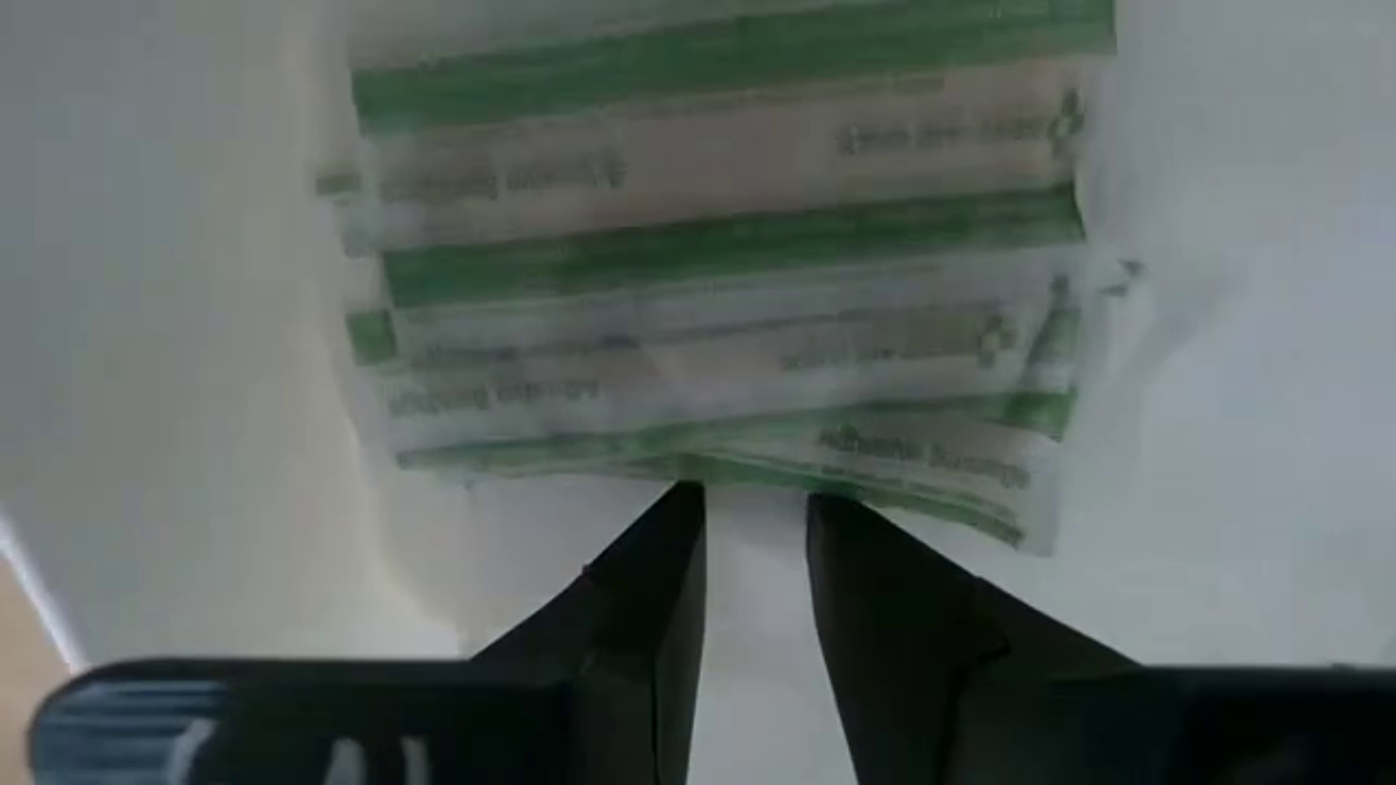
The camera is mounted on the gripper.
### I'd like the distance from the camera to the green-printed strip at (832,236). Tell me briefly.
The green-printed strip at (832,236) has a depth from the camera of 92mm.

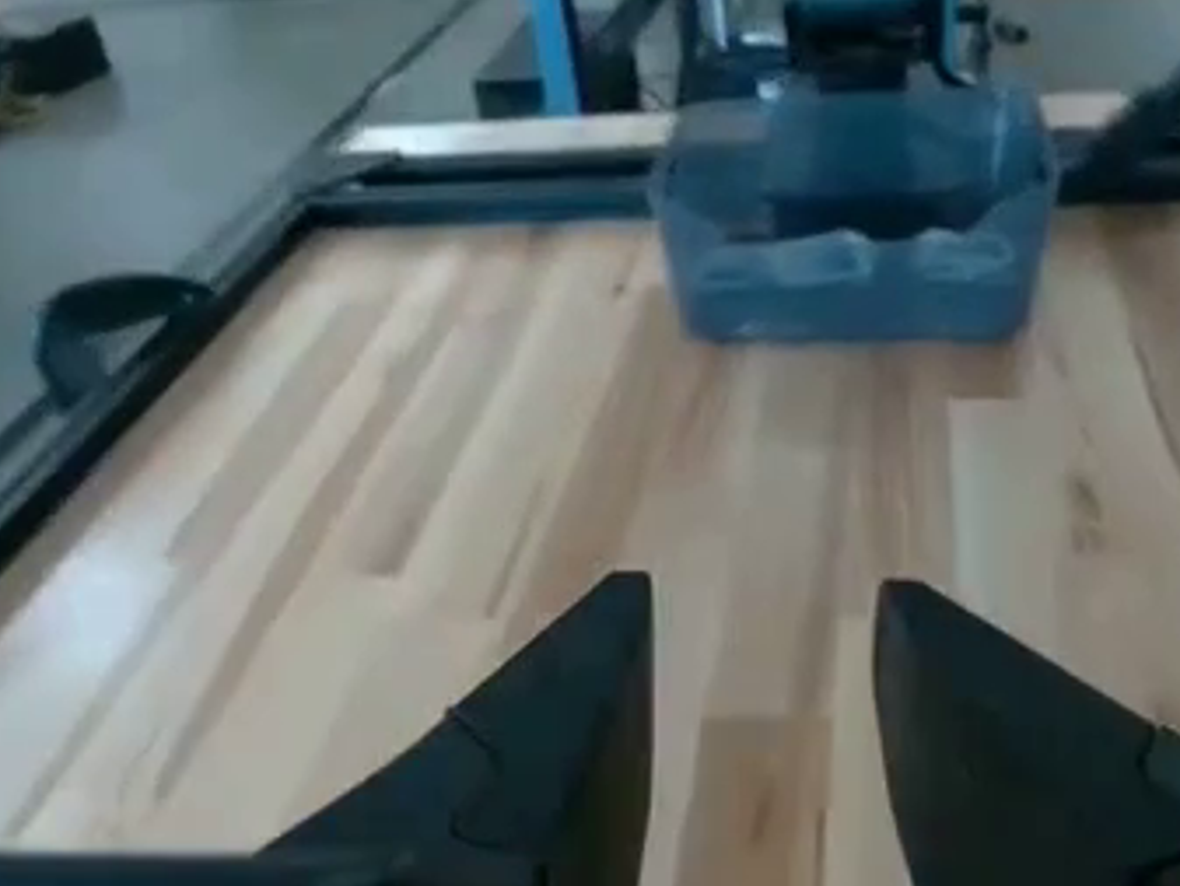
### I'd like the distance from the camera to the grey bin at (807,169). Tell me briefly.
The grey bin at (807,169) has a depth from the camera of 683mm.

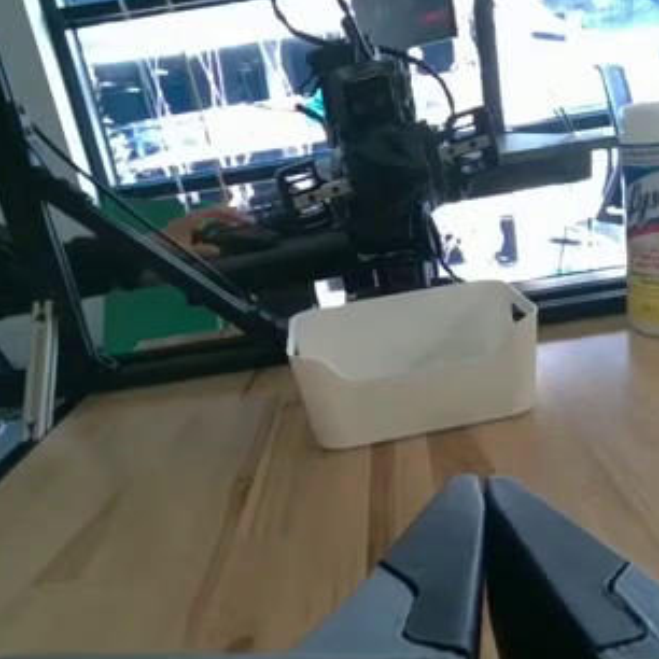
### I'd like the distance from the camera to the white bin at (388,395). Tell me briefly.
The white bin at (388,395) has a depth from the camera of 528mm.

